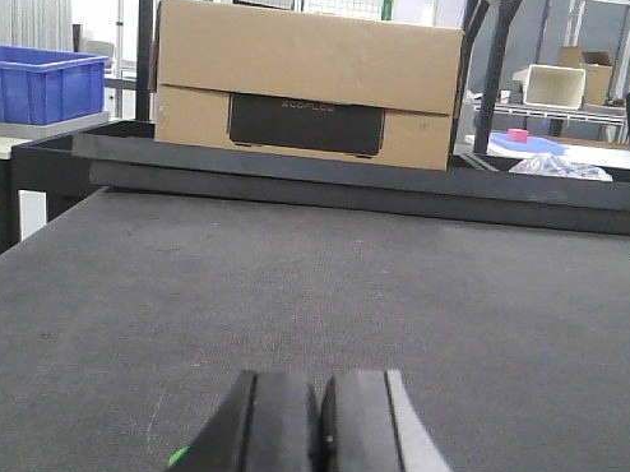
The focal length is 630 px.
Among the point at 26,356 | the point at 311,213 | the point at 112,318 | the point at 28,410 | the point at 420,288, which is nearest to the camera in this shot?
the point at 28,410

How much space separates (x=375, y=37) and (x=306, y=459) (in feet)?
2.959

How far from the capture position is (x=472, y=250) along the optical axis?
828mm

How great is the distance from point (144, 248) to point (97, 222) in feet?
0.381

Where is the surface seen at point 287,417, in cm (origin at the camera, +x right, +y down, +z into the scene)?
(-0.4, 2.7, 9.5)

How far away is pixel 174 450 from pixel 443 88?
28.45 inches

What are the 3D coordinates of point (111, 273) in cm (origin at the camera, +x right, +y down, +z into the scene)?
(-20.6, 3.8, 63.8)

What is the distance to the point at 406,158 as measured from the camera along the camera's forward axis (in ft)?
3.171

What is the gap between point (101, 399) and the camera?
1.375 feet

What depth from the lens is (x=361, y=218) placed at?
922 mm

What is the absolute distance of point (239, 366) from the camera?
47.8 cm

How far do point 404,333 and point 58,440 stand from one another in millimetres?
303

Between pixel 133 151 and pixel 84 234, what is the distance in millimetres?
211

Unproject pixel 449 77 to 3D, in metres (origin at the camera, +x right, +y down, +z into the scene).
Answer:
(0.202, -0.239, 0.951)

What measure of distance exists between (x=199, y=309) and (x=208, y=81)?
46.2 centimetres

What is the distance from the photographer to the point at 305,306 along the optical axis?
599 mm

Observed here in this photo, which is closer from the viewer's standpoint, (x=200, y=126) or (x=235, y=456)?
(x=235, y=456)

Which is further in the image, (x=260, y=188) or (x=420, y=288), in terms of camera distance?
(x=260, y=188)

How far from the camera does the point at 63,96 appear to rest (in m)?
1.511

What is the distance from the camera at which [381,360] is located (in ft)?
1.677

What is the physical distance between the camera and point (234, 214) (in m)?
0.881

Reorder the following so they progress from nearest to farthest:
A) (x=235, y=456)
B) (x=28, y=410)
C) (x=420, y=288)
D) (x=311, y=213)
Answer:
(x=235, y=456), (x=28, y=410), (x=420, y=288), (x=311, y=213)

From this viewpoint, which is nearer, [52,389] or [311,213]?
[52,389]
